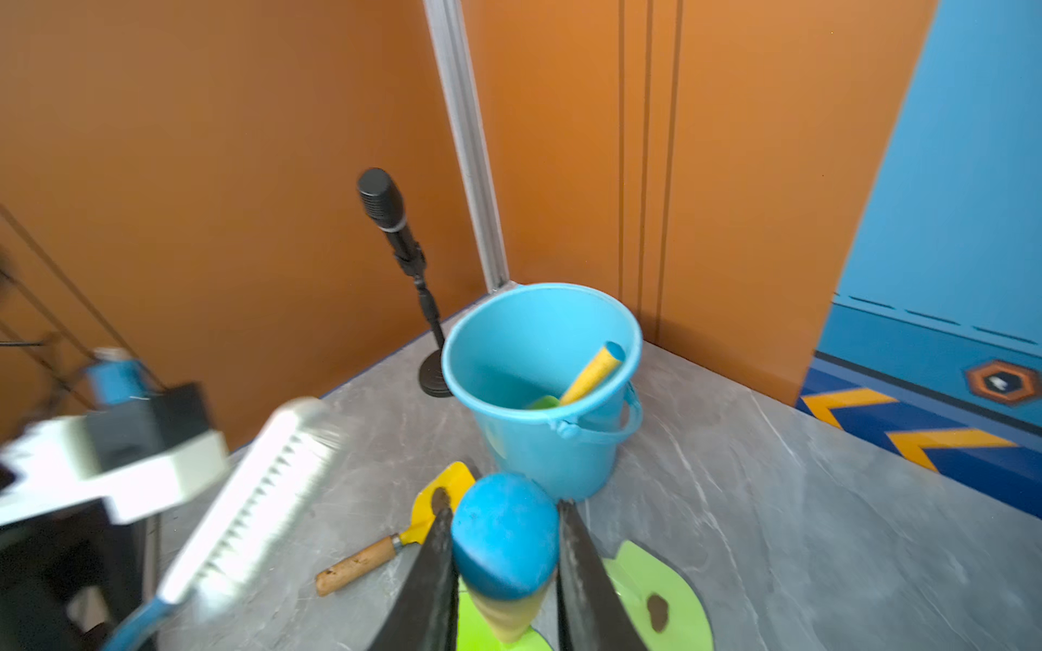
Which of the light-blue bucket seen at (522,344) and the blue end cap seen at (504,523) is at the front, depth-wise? the blue end cap
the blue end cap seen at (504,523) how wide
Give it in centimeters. roughly 2.3 cm
